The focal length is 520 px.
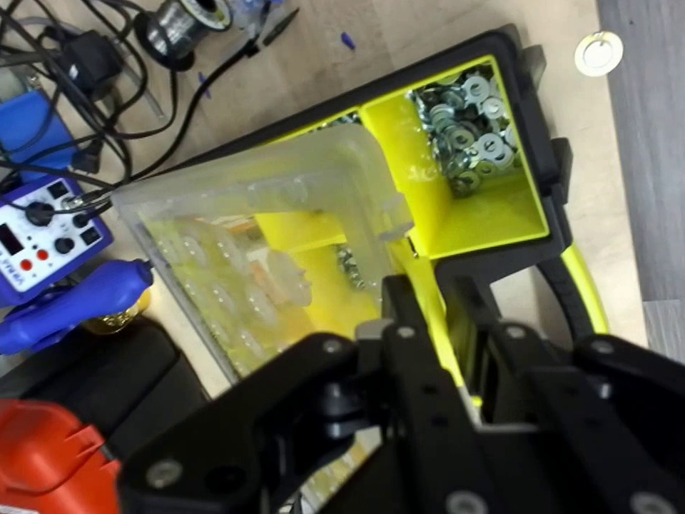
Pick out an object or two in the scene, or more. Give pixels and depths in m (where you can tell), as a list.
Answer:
- lid [337, 175]
- blue soldering station [6, 246]: 0.516 m

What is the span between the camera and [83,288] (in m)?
0.550

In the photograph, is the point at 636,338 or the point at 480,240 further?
the point at 636,338

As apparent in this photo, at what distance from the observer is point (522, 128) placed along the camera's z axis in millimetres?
287

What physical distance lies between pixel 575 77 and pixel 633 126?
1.010 metres

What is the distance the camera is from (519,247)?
12.30 inches

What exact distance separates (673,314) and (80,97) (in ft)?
5.007

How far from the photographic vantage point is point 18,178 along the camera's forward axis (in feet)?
1.829

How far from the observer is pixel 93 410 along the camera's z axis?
1.812 ft

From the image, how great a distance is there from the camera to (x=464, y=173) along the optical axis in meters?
0.381

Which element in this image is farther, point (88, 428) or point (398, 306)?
point (88, 428)

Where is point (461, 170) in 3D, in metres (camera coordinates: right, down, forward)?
(0.086, -0.062, 0.380)

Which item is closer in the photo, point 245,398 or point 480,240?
point 245,398

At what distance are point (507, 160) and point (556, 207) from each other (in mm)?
77

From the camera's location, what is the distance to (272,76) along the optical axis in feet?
1.406

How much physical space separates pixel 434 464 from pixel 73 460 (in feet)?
1.844

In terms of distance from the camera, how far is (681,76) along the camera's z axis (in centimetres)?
111.9

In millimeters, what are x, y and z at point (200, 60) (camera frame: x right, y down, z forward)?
(-121, -168, 445)
